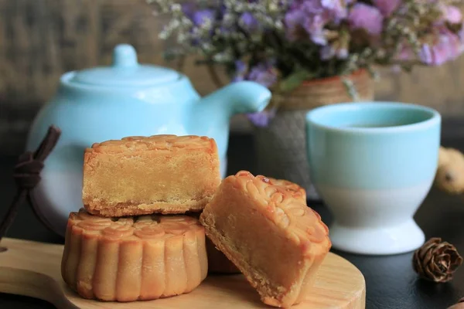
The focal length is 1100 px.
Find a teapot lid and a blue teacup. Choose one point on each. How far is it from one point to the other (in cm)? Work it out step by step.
Teapot lid: at (125, 72), depth ≈ 60.4 cm
Blue teacup: at (373, 171), depth ≈ 58.3 cm
Difference across the image ≈ 14.4 cm
Depth difference = 60.4 − 58.3 = 2.1 cm
Total distance = √(difference across the image² + depth difference²) = √(14.4² + 2.1²) = 14.6 cm
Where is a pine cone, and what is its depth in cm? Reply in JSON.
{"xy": [436, 260], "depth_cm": 56.2}
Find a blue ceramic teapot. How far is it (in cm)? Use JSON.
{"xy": [126, 116], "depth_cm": 58.0}
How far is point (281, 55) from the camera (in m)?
0.661
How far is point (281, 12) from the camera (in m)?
0.653
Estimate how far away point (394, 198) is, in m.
0.590
